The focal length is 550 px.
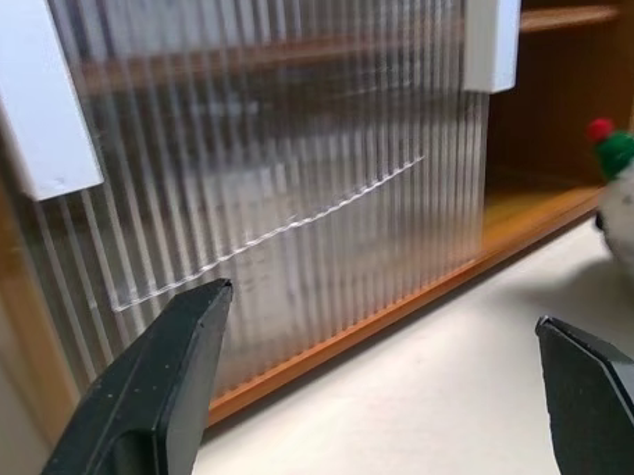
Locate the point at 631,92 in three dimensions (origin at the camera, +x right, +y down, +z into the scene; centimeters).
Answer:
(24.5, -11.4, 41.7)

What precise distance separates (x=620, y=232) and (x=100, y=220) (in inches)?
10.95

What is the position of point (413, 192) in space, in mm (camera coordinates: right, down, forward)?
(51, -24, 288)

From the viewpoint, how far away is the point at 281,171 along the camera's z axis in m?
0.239

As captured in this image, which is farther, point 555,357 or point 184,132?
point 184,132

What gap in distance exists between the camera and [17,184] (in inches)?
6.95

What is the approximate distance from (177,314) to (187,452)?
22 millimetres

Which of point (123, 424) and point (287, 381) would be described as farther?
point (287, 381)

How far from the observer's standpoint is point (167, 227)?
0.213 meters

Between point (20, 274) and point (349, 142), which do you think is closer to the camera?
point (20, 274)

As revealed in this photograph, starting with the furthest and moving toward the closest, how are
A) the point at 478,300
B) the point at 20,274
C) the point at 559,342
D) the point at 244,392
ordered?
the point at 478,300, the point at 244,392, the point at 20,274, the point at 559,342

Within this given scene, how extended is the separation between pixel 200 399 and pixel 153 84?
0.142m

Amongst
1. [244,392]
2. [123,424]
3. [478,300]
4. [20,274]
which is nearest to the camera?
[123,424]

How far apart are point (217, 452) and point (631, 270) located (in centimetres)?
24.6

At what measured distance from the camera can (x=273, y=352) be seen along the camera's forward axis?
0.257 meters

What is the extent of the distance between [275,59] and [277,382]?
0.143m

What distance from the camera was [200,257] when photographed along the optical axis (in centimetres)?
22.5

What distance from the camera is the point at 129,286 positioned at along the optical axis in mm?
209

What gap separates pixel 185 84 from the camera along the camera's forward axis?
8.10 inches

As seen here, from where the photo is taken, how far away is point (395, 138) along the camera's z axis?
273mm

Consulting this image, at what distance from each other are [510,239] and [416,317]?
0.099 meters

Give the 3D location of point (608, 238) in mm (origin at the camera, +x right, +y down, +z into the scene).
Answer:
(177, 0, 322)

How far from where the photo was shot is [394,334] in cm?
31.0
